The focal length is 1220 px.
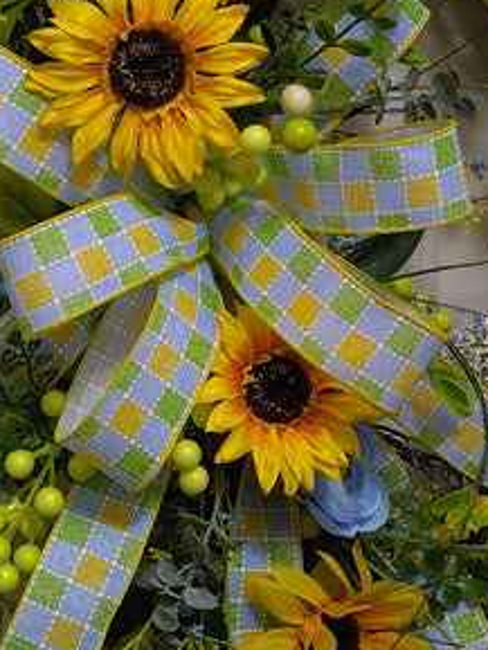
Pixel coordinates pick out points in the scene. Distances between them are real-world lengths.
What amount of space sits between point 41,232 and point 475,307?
1.24ft

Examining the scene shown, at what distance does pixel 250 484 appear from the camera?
781 millimetres

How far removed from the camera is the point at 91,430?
2.22 ft

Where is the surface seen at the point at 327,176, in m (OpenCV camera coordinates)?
(0.05, -0.09, 0.74)

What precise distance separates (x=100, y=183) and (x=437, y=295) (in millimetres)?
307

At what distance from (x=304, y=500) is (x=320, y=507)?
3cm

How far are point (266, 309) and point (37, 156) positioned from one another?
16 cm

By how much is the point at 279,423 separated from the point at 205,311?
8 cm

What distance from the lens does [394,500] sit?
798mm

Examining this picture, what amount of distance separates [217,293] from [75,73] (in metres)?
0.16

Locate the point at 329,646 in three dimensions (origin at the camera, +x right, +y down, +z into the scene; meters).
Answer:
(0.05, 0.19, 0.74)

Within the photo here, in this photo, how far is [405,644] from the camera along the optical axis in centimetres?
76

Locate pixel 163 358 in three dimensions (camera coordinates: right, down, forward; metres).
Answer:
(-0.04, 0.02, 0.68)

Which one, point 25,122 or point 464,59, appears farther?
point 464,59

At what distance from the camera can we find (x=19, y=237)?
660 millimetres

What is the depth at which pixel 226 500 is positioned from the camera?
802 mm

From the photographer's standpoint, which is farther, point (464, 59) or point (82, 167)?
point (464, 59)

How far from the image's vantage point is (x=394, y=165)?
721mm

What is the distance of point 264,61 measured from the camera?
75cm

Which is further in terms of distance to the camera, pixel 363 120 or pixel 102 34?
pixel 363 120

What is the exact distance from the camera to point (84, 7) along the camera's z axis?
0.65 m
